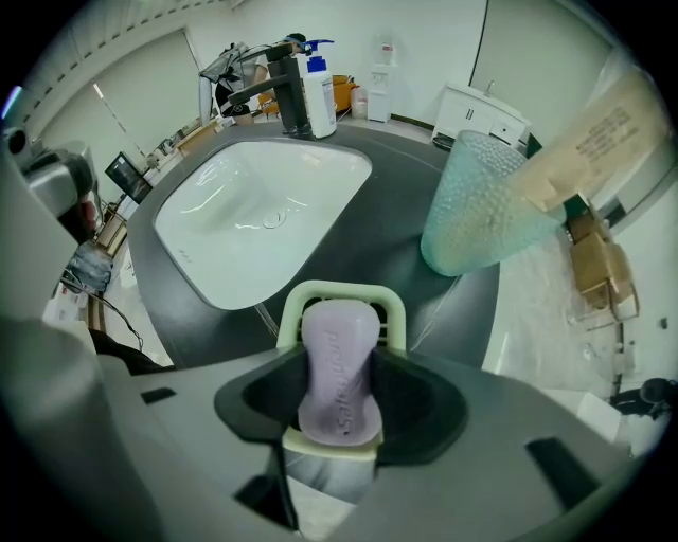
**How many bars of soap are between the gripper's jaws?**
There is one bar of soap between the jaws.

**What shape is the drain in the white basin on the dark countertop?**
Round

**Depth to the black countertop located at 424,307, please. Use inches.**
4.6 inches.

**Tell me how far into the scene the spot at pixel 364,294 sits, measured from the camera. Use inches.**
4.3 inches.

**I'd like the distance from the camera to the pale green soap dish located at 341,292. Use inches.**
4.1 inches.

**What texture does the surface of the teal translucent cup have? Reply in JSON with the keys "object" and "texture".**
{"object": "teal translucent cup", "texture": "bumpy"}

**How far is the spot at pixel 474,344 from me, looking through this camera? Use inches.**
3.9 inches.

